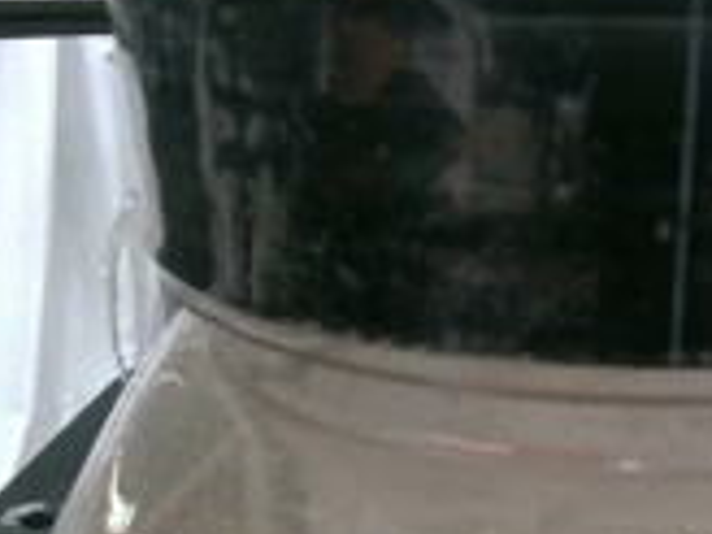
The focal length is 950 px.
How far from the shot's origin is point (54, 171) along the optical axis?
1.774m

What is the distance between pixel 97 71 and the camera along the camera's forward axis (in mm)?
1787

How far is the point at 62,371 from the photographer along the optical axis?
1843 millimetres

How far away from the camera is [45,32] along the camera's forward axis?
1.109m

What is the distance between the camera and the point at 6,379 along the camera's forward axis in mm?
1820

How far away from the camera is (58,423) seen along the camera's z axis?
1852 mm
